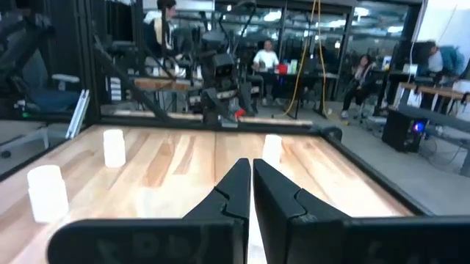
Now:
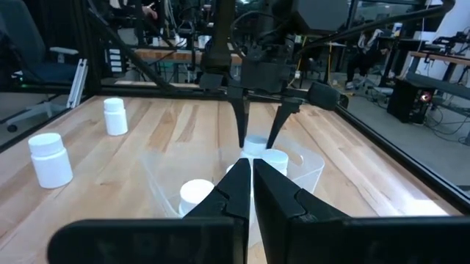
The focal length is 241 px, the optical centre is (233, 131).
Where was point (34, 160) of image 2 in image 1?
[30, 193]
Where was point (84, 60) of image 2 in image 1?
[86, 91]
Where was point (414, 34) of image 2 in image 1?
[403, 67]
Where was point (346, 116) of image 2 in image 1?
[340, 148]
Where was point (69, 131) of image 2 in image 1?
[67, 162]
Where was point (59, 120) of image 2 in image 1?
[57, 151]
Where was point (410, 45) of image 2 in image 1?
[400, 78]
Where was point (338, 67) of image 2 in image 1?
[333, 96]
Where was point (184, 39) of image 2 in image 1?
[183, 70]
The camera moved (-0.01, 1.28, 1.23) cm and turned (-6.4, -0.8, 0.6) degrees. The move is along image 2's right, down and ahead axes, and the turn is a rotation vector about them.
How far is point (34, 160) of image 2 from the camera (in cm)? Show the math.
In image 1: (30, 193)
Lens distortion: small
With the camera's turn undone = (30, 193) rotated by (6.4, 0.8, -0.6) degrees = (41, 166)
Disparity in x = 41 - 34 = 7 px, too small to triangulate
Depth by eye ≈ 32.2 cm
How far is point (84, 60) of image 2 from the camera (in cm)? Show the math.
In image 1: (86, 91)
Lens distortion: small
With the camera's turn undone = (86, 91) rotated by (6.4, 0.8, -0.6) degrees = (86, 65)
Disparity in y = 65 - 60 = 5 px, too small to triangulate
Depth by eye ≈ 68.1 cm
